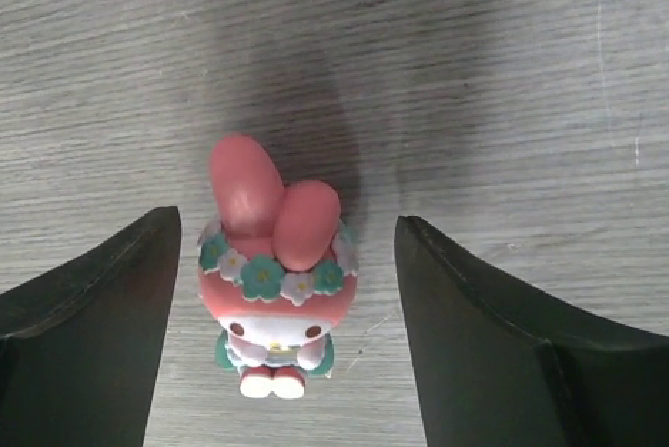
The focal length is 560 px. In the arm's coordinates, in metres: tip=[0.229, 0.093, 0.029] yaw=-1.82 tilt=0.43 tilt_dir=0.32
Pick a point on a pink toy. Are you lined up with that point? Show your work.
Pink toy: pixel (278, 270)
Spot straight below the gripper: (284, 223)
Error right in the picture: about 0.003 m
Error up in the picture: about -0.001 m
Picture right, in the arm's axes = (cos(yaw), sin(yaw)) = (cos(-1.82), sin(-1.82)) = (-0.247, -0.969)
Picture up, in the arm's axes = (-sin(yaw), cos(yaw)) = (0.969, -0.247)
Move = error right * picture right + error up * picture up = 0.003 * (-0.247, -0.969) + (-0.001) * (0.969, -0.247) = (-0.002, -0.003) m
Goal = tip + move = (0.229, 0.093) + (-0.002, -0.003) = (0.227, 0.090) m
Distance to move = sqrt((-0.002)^2 + (-0.003)^2) = 0.004 m
Lined up (within 0.02 m)? 0.004 < 0.02, so yes
